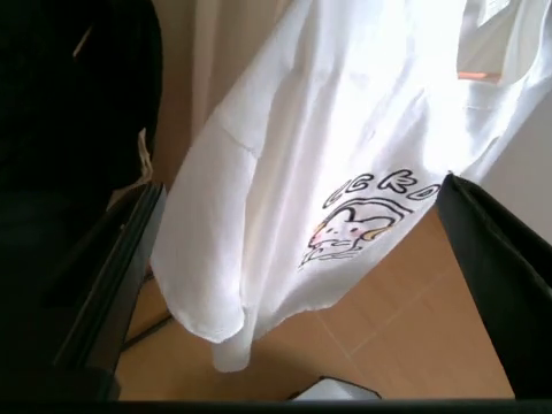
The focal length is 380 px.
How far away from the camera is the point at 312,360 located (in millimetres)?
1253

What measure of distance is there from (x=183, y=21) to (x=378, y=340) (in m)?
1.19

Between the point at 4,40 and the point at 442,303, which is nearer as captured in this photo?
the point at 4,40

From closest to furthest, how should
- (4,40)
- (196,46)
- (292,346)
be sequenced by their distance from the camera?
(4,40) < (196,46) < (292,346)

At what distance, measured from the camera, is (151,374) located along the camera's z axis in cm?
113.6

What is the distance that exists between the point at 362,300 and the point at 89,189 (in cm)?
119.9

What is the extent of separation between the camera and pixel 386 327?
138.4 centimetres

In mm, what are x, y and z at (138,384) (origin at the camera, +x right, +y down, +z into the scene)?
(-416, 537, 1114)

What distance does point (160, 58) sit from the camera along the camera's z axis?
0.65m

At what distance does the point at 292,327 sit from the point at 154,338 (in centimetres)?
46.1

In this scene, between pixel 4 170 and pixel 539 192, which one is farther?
pixel 539 192

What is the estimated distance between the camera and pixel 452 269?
61.65 inches

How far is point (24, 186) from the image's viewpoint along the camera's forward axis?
33.5cm

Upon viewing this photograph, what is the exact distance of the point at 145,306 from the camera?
1.23 metres

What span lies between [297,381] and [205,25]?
1061mm

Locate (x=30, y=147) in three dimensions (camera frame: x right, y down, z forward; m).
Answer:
(-0.222, -0.054, 0.332)

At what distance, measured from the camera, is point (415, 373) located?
1.31 m

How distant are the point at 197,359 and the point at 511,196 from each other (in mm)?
1295

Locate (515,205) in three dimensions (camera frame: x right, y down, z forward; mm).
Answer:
(915, -7, 1417)

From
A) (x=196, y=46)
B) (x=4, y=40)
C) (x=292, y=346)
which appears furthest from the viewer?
(x=292, y=346)

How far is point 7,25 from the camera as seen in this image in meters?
0.28

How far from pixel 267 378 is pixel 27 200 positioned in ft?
3.39
